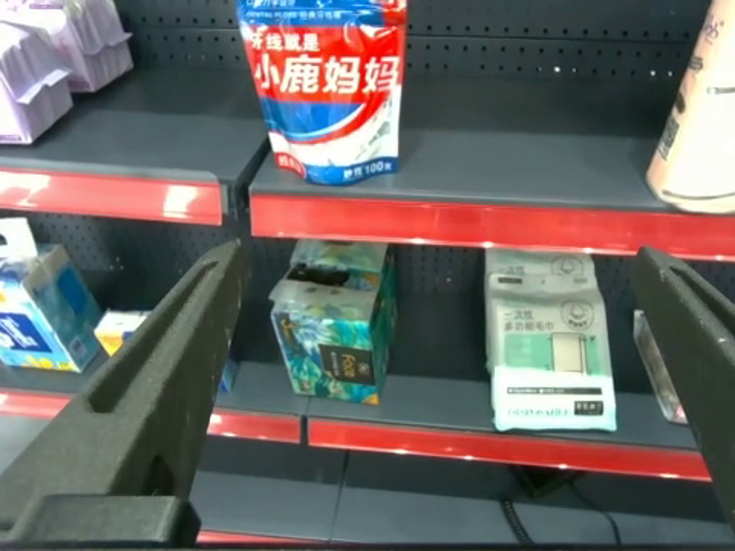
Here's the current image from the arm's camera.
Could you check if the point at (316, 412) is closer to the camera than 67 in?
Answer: Yes.
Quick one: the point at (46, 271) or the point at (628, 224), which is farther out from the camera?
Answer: The point at (46, 271).
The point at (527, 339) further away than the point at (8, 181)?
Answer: Yes.
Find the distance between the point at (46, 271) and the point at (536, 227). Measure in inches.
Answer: 25.6 in.
